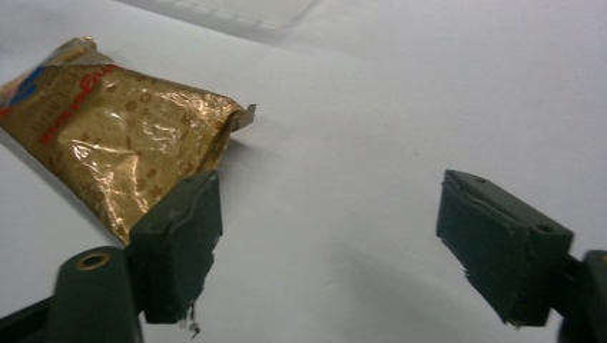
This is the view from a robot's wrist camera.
**Question:** Is a packet visible? (Y/N)
**Answer:** Y

